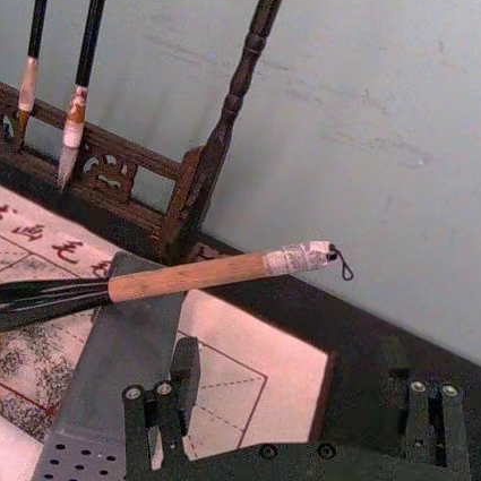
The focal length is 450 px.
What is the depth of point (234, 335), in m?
0.34
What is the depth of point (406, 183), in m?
0.40
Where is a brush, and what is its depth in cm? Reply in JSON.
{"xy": [75, 116], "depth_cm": 30.6}
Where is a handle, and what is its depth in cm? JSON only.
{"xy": [311, 255], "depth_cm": 22.1}
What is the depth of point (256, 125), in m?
0.41
